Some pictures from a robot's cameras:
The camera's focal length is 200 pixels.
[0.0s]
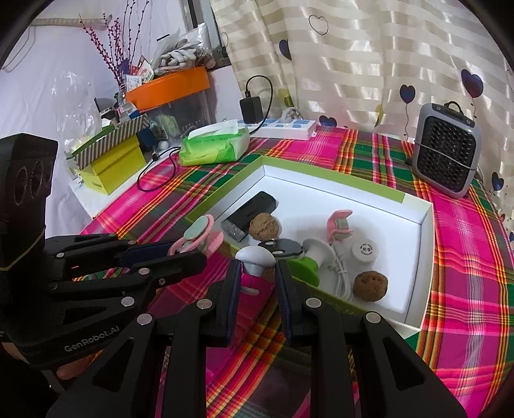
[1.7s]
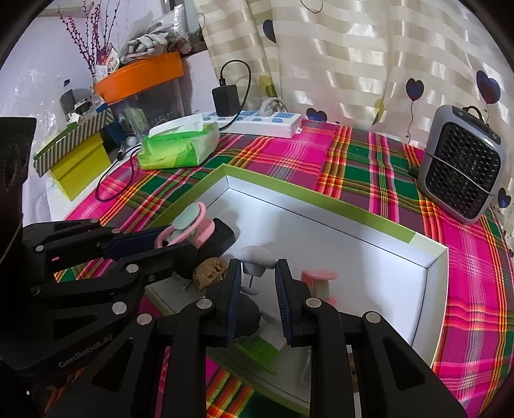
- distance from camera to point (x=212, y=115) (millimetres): 403
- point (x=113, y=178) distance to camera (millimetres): 318
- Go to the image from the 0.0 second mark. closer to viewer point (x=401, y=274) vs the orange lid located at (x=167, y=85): point (x=401, y=274)
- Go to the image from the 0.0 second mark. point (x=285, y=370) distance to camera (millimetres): 114
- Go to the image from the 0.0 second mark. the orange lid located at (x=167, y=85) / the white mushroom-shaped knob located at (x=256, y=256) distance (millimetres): 509
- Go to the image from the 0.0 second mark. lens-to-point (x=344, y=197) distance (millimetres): 234
